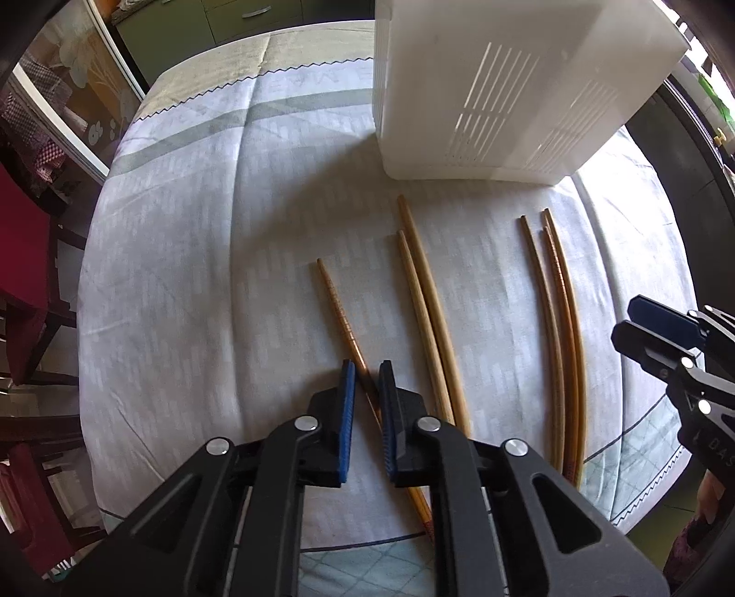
Prompt: What's the camera's distance to pixel (444, 222) (centimeters)?
Response: 14.6 cm.

Prompt: How much is the distance from pixel (444, 222) to pixel (172, 309) (centimeters)?
Response: 16.0 cm.

Prompt: ok so pixel (391, 76) and pixel (308, 298), which one is further away from the camera in this shot
Response: Pixel (308, 298).

Prompt: Depth estimate for pixel (172, 309), please. Report lengths in centimeters.
Response: 13.2 cm.

Prompt: Estimate the camera's range to pixel (323, 380). Report lengths in centimeters.
Response: 12.7 cm.

Prompt: From where this photo was taken, how far away is pixel (167, 225) (centimeters)?
Response: 14.3 cm.

